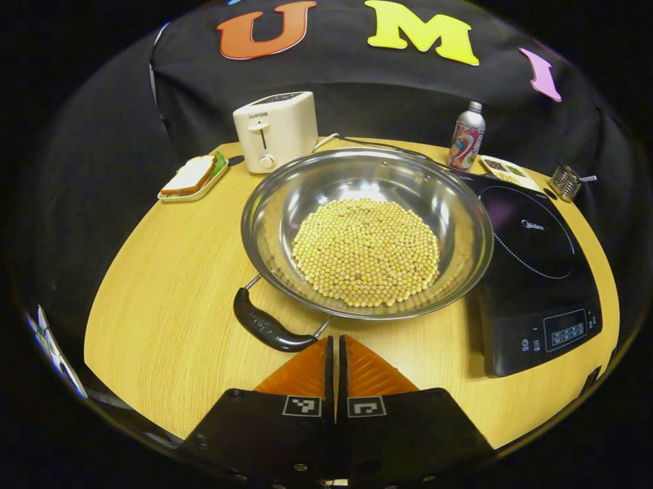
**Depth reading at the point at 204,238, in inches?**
11.5

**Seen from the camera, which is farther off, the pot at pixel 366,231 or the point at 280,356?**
pot at pixel 366,231

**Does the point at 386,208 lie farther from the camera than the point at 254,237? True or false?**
true

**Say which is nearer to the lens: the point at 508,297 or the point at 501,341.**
point at 501,341

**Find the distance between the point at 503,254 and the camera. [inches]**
7.2

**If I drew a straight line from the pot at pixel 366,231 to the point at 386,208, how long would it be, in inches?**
2.1

